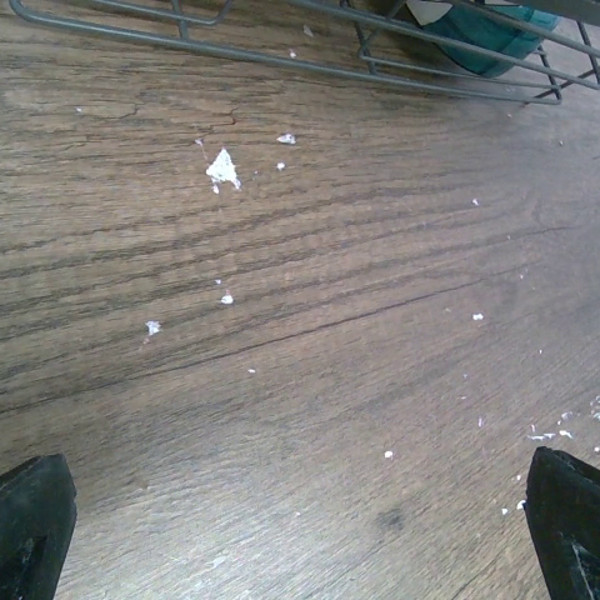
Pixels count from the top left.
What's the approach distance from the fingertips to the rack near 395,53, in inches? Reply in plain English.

Projected onto the approach axis, the distance from the fingertips to the rack near 395,53 comes to 10.7 inches.

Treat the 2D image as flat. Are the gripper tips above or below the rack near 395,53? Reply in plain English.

The gripper tips appear below the rack near 395,53 in the 2D image.

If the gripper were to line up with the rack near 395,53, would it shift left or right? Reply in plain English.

Compared with the jaws, the rack near 395,53 is off to the right.

